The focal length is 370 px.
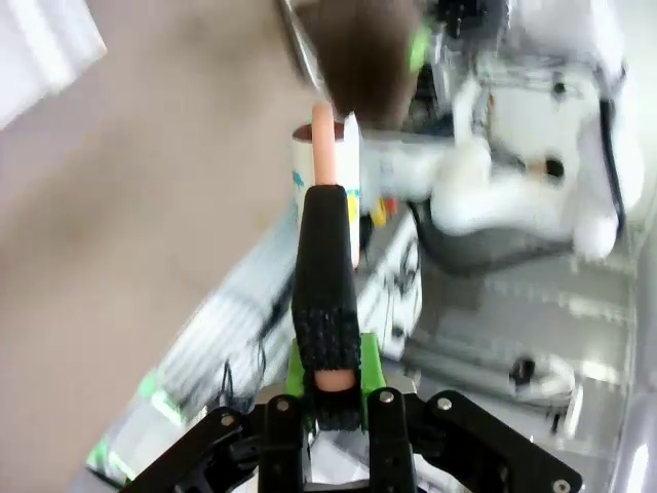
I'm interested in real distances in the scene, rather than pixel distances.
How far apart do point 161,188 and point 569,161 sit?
3879mm

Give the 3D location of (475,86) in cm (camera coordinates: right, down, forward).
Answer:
(89.6, -114.4, 207.8)

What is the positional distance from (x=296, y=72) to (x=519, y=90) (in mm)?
3249

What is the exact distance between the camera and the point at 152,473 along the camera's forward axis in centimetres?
8.3

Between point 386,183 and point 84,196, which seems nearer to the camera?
point 84,196

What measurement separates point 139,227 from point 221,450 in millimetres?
370

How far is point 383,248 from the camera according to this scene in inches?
48.77

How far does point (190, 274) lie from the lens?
19.01 inches

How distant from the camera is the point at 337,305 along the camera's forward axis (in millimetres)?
110

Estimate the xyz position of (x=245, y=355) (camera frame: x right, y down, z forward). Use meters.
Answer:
(-0.217, 0.218, 0.853)

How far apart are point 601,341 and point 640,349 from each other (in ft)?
1.40

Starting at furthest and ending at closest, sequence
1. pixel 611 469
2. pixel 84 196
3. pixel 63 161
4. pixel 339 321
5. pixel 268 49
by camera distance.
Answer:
pixel 611 469 → pixel 268 49 → pixel 84 196 → pixel 63 161 → pixel 339 321

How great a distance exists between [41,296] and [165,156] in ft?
0.71

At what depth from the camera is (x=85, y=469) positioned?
51.0 centimetres

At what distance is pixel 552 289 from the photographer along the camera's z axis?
316.1 cm

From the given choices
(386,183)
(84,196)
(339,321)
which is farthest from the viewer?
(386,183)

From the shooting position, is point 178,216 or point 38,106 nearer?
point 38,106

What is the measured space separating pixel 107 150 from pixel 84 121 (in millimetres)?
43

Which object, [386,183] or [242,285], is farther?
[386,183]

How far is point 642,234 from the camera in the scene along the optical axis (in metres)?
3.10

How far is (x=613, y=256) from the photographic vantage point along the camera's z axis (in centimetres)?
315.1

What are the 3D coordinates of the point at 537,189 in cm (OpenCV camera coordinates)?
(47.2, -17.7, 77.1)

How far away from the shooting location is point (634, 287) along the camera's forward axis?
286.0 cm
